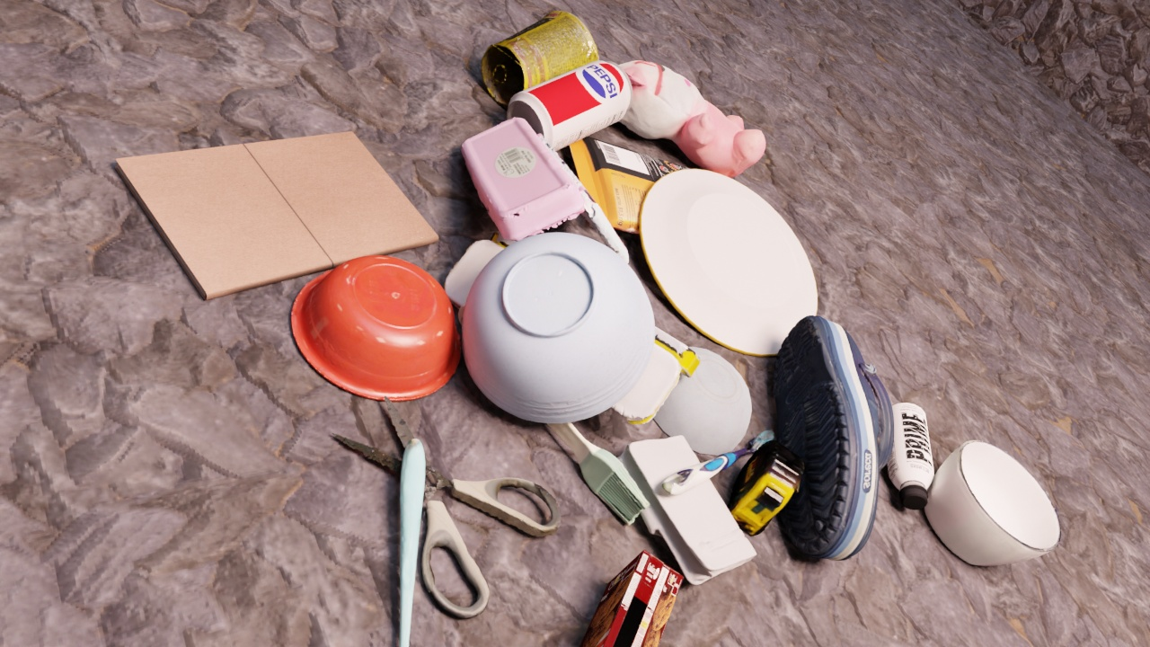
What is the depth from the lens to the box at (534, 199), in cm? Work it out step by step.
Opposite edges: (513, 117), (626, 262)
Real size across the line of sight ≈ 17.1 cm
Apparent size = √((626 - 513)² + (262 - 117)²) = 184 px
Focal length ≈ 820 px
Depth = focal length · real size / apparent size = 820 · 17.1 / 184 = 76.2 cm
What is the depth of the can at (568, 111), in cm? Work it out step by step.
Opposite edges: (508, 118), (623, 71)
Real size across the line of sight ≈ 13.3 cm
Apparent size = √((623 - 508)² + (118 - 71)²) = 124 px
Depth = focal length · real size / apparent size = 820 · 13.3 / 124 = 88.0 cm
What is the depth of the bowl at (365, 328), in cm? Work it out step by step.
Opposite edges: (291, 328), (457, 329)
Real size across the line of sight ≈ 12.4 cm
Apparent size = √((457 - 291)² + (329 - 328)²) = 166 px
Depth = focal length · real size / apparent size = 820 · 12.4 / 166 = 61.3 cm
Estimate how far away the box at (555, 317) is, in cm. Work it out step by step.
Opposite edges: (463, 354), (696, 354)
Real size across the line of sight ≈ 19.4 cm
Apparent size = 696 - 463 = 233 px
Depth = focal length · real size / apparent size = 820 · 19.4 / 233 = 68.3 cm
